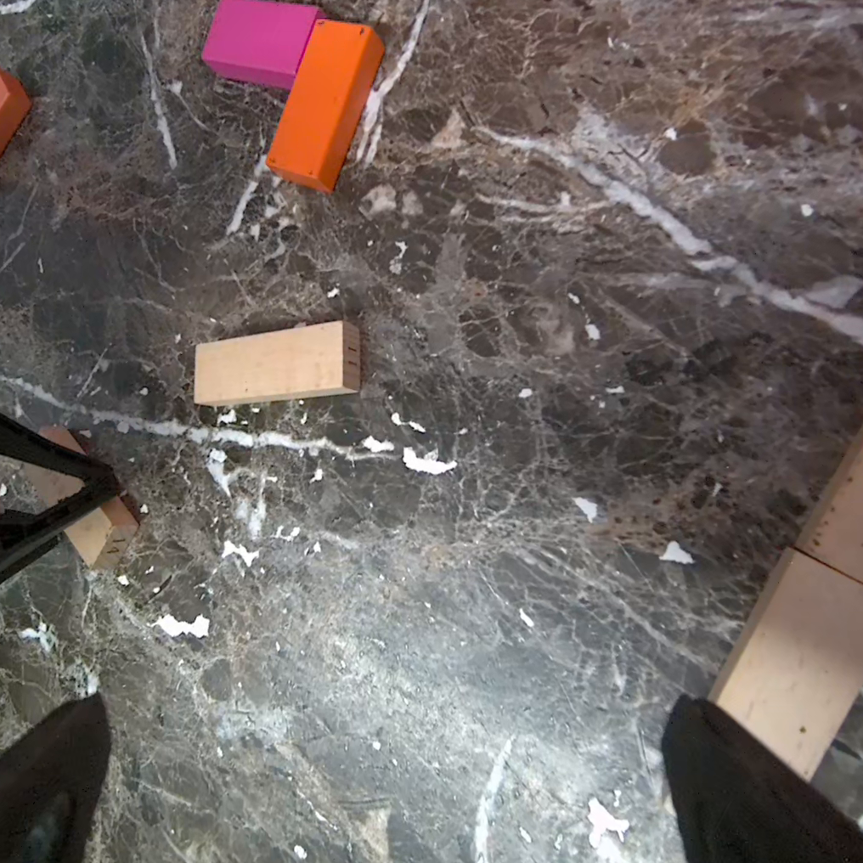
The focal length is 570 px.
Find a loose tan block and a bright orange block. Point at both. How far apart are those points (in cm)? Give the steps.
Loose tan block: pixel (277, 364), depth ≈ 23.2 cm
Bright orange block: pixel (326, 101), depth ≈ 23.5 cm
Difference in the image plane ≈ 10.3 cm
Depth difference = 23.5 − 23.2 = 0.3 cm
Total distance = √(difference in the image plane² + depth difference²) = √(10.3² + 0.3²) = 10.3 cm
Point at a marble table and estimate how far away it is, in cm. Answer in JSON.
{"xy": [454, 673], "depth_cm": 20.1}
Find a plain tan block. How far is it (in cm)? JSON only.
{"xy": [807, 654], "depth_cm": 14.7}
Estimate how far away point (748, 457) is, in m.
0.169
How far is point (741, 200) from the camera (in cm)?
17.7
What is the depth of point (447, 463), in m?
0.211
